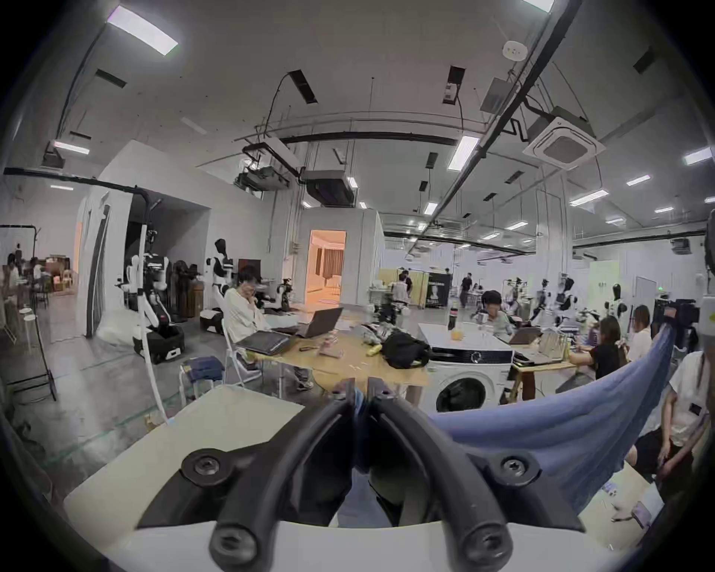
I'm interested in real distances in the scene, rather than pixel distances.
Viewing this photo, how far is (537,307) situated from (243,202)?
25.770 ft

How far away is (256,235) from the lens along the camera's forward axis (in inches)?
209.90

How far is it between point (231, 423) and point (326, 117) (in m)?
6.072

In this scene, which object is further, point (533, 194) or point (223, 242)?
point (533, 194)

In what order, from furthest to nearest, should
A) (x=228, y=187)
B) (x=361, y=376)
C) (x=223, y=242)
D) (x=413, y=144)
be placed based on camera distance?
(x=413, y=144), (x=228, y=187), (x=223, y=242), (x=361, y=376)

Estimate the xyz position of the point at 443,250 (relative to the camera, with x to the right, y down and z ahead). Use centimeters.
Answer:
(346.7, -146.8, 804.7)

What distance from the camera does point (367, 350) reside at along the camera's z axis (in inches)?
49.56

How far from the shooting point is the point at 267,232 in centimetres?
565.2

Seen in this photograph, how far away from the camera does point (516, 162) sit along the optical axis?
4715 mm

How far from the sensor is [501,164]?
202.34 inches

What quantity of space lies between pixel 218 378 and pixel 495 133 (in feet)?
14.993

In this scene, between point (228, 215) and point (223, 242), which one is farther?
point (228, 215)

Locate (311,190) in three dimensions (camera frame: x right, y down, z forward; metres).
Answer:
(-1.172, -2.463, 4.993)

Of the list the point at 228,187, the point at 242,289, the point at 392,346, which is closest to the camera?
the point at 392,346

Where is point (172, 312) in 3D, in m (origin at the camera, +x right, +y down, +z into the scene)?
(-3.757, 0.524, 3.206)

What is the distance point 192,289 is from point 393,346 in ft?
14.294

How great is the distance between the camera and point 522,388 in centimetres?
138.8

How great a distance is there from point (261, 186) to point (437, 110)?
4927 millimetres

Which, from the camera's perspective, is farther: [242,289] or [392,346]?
[242,289]

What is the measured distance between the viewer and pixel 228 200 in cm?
417.8

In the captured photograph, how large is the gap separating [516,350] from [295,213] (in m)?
6.162

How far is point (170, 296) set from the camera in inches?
126.55

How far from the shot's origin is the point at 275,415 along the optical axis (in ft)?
2.576
